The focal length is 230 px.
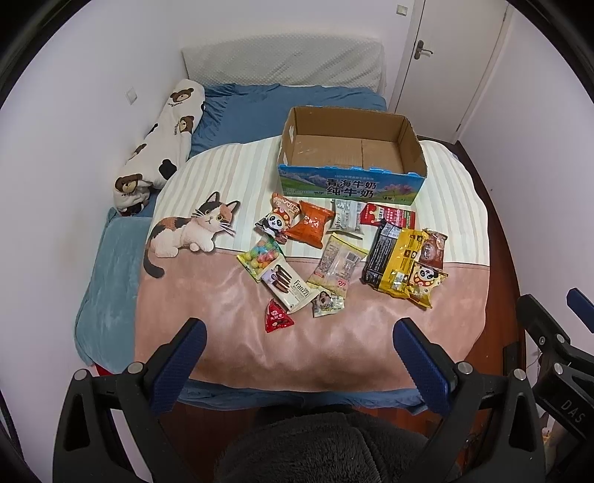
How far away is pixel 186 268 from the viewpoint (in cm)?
46.5

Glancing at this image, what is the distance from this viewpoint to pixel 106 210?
74.2 cm

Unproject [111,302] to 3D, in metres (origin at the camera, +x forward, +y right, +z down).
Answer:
(0.677, -0.760, 0.205)

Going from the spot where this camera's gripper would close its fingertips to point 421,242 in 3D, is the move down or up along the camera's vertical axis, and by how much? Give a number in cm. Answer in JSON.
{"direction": "up", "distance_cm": 5.4}

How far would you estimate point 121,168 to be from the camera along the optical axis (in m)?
0.82

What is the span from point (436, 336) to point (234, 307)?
430 mm

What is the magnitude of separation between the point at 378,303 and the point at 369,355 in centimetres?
10.6

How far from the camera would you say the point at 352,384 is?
41.1 centimetres

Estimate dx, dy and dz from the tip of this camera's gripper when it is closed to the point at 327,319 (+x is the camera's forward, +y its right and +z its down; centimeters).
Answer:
(30.0, 5.8, 9.7)

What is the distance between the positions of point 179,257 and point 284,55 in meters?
1.51

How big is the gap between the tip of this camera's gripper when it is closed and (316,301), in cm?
31.6

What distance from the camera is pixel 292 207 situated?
496 mm

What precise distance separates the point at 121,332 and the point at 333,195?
883 mm

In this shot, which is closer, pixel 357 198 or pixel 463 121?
pixel 357 198

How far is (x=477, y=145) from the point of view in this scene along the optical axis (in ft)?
5.29

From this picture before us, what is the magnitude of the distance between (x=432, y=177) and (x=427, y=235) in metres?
0.19

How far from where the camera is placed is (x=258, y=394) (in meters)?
0.57

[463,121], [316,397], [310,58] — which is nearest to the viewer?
[316,397]

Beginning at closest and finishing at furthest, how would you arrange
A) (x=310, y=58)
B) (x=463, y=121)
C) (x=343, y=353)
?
(x=343, y=353), (x=310, y=58), (x=463, y=121)

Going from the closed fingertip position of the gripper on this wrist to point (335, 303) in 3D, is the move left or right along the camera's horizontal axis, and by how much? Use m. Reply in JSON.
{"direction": "right", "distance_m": 0.072}

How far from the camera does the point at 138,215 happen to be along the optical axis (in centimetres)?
84.0

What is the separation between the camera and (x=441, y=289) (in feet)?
1.37

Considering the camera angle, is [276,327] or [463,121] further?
[463,121]

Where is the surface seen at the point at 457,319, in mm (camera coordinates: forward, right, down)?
(401, 353, 149)

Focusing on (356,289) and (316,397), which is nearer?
(356,289)

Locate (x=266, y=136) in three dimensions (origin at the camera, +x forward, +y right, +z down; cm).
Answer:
(105.4, -16.2, -58.7)

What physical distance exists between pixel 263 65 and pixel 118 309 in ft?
5.50
